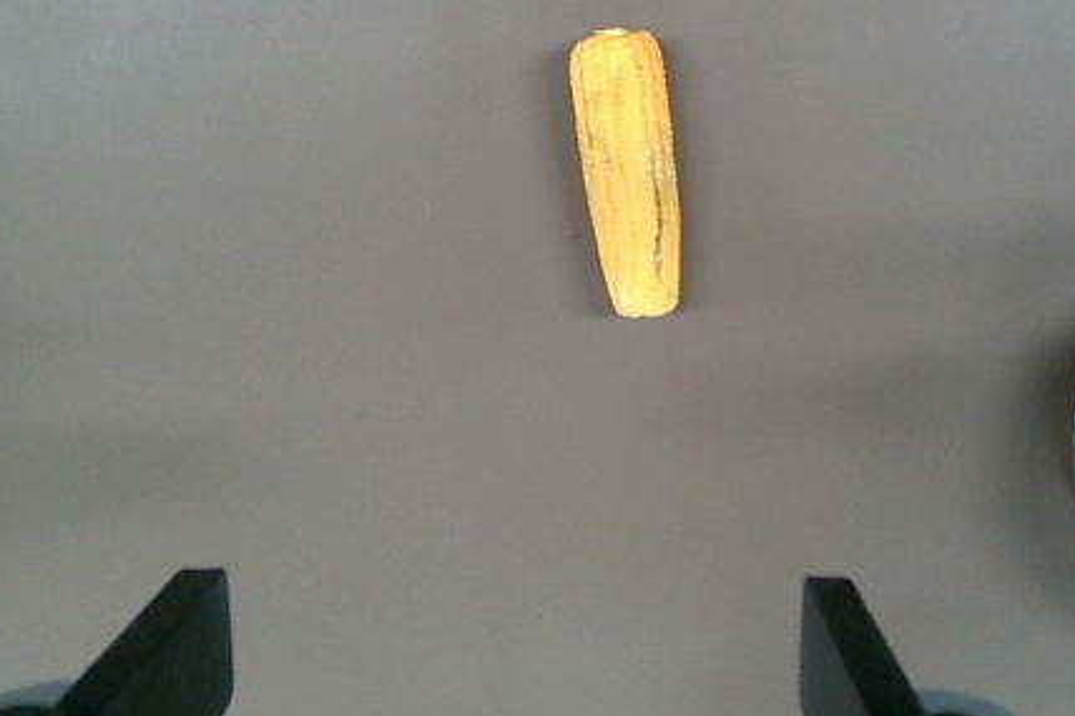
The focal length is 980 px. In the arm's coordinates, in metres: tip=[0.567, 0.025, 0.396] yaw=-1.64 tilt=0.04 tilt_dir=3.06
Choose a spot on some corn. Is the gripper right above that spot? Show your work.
Corn: pixel (619, 71)
Spot straight below the gripper: (563, 239)
Error right in the picture ≈ 0.031 m
Error up in the picture ≈ 0.094 m
Picture right, in the arm's axes = (cos(yaw), sin(yaw)) = (cos(-1.64), sin(-1.64)) = (-0.069, -0.998)
Picture up, in the arm's axes = (-sin(yaw), cos(yaw)) = (0.998, -0.069)
Move = error right * picture right + error up * picture up = 0.031 * (-0.069, -0.998) + 0.094 * (0.998, -0.069) = (0.092, -0.037) m
Target = tip + move = (0.567, 0.025) + (0.092, -0.037) = (0.659, -0.012) m
Length of the move = sqrt(0.092^2 + (-0.037)^2) = 0.099 m
Lined up (within 0.02 m)? 0.099 >= 0.02, so no
